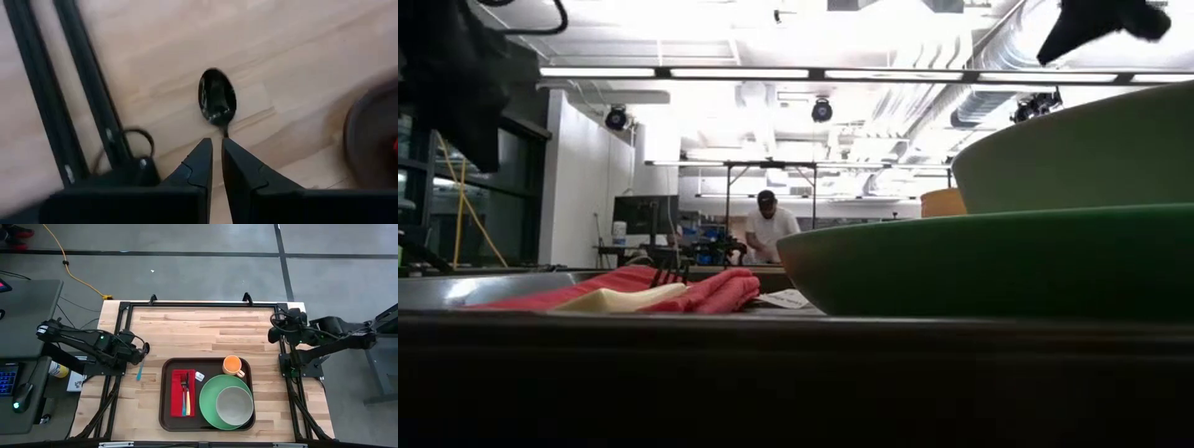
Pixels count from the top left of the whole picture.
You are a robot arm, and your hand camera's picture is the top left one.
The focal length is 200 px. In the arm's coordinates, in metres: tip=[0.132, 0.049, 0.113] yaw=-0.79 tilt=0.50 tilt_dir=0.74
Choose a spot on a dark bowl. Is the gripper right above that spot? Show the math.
Dark bowl: at (373, 137)
Spot straight below the gripper: (207, 145)
Offset right in the picture: about 0.189 m
Offset up in the picture: about 0.009 m
Picture right, in the arm's axes = (cos(yaw), sin(yaw)) = (cos(-0.79), sin(-0.79)) = (0.704, -0.710)
Picture up, in the arm's axes = (-sin(yaw), cos(yaw)) = (0.710, 0.704)
Move = offset right * picture right + offset up * picture up = 0.189 * (0.704, -0.710) + 0.009 * (0.710, 0.704) = (0.139, -0.128) m
Goal = tip + move = (0.132, 0.049) + (0.139, -0.128) = (0.271, -0.079) m
Distance to move = sqrt(0.139^2 + (-0.128)^2) = 0.189 m
Lined up (within 0.02 m)? 0.189 >= 0.02, so no
